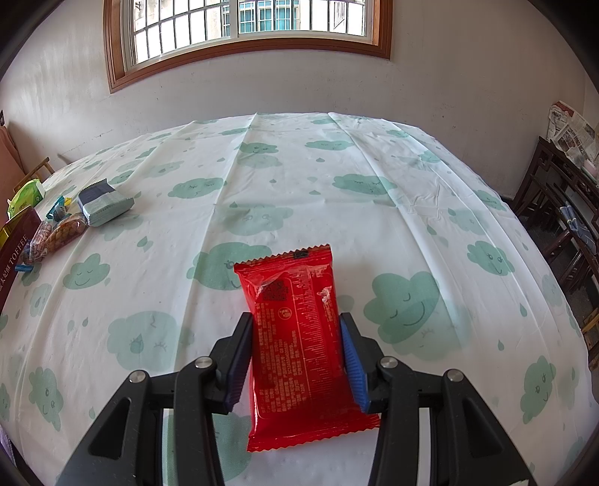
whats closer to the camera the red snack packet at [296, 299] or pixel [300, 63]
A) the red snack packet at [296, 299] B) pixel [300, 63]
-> A
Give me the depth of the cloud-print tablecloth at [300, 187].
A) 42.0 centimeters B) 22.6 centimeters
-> B
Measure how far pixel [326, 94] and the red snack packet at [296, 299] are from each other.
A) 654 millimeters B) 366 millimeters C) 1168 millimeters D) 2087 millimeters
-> C
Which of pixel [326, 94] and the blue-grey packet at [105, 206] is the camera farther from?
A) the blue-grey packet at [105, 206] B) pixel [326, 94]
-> B
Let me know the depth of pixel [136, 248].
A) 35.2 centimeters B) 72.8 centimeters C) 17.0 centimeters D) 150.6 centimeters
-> C
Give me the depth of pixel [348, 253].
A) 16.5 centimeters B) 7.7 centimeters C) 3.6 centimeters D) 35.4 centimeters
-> A
